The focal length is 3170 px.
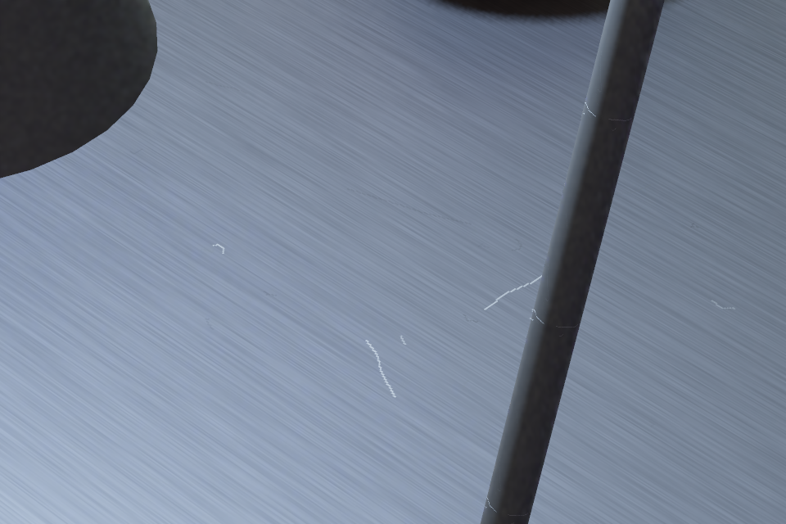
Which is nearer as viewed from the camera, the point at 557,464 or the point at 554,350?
the point at 554,350

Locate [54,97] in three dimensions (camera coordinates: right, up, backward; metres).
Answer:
(-0.069, 0.034, -0.645)

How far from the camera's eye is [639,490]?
93.7cm

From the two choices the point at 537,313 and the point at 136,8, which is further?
the point at 537,313

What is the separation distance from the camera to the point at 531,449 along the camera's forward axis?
782mm

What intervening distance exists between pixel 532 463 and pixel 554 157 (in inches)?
11.55

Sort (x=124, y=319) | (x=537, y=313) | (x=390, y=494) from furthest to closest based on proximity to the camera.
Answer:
1. (x=124, y=319)
2. (x=390, y=494)
3. (x=537, y=313)

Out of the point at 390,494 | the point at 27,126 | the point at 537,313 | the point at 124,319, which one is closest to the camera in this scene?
the point at 27,126

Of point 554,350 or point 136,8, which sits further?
point 554,350

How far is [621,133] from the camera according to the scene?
2.383ft

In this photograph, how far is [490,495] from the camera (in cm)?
79.6

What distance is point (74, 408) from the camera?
97.7 cm

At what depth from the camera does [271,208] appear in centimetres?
105.0

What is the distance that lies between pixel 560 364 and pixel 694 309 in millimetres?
241

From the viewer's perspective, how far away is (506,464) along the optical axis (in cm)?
78.7

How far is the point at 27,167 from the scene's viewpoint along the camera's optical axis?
0.643 metres

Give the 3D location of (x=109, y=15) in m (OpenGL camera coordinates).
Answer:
(-0.059, 0.051, -0.660)

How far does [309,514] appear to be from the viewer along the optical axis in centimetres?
93.5

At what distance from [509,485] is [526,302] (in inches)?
8.74

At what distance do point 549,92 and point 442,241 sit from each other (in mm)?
89

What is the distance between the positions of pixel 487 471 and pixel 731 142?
0.180m

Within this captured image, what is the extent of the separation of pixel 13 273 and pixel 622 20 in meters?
0.370

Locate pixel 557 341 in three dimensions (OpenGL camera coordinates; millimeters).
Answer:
(40, -19, -761)
